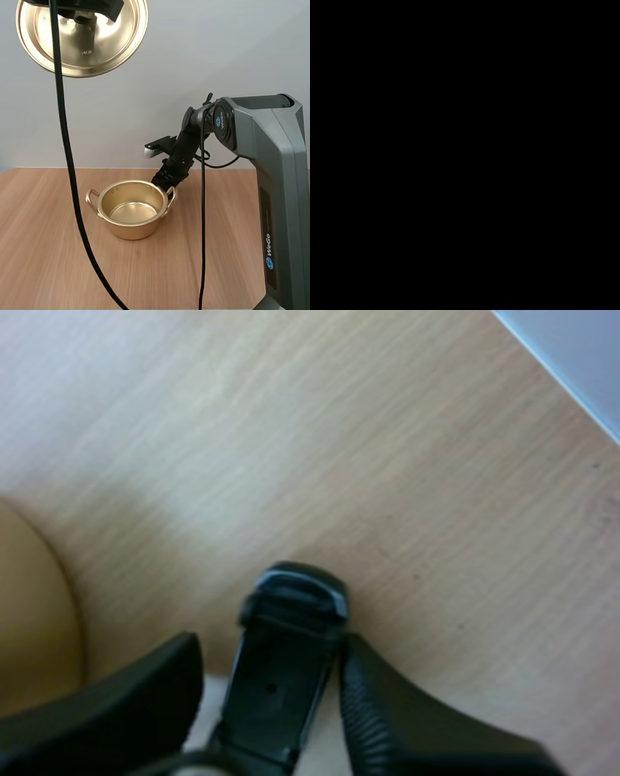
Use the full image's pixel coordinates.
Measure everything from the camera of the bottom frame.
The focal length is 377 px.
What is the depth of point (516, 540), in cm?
11.5
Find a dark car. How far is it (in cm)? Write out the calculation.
Location: (285, 674)
Edges: (237, 654), (324, 686)
Span in pixels = √((324 - 237)² + (686 - 654)²) = 93 px
Actual span ≈ 2.6 cm
Distance = focal length × actual span / span in pixels = 377 × 2.6 / 93 = 10.5 cm
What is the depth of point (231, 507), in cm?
12.9
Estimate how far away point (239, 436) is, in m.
0.129
